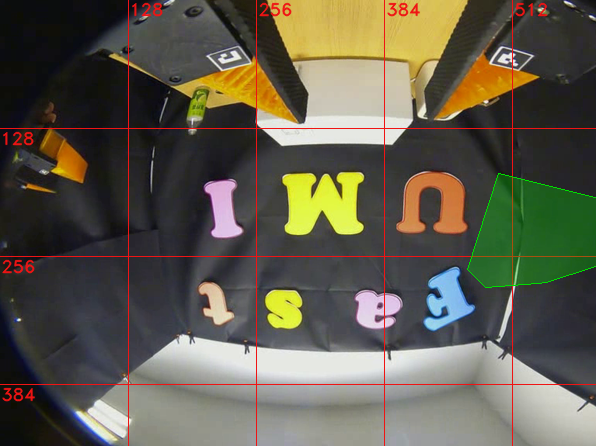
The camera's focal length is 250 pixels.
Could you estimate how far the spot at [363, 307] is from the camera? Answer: 1.041 m
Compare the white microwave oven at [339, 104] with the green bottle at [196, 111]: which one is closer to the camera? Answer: the white microwave oven
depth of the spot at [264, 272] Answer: 1.113 m
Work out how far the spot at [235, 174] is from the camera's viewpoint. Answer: 1.025 m
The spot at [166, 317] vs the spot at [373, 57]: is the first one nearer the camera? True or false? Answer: false
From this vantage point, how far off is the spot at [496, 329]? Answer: 0.856 m
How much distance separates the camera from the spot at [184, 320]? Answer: 1.216 m
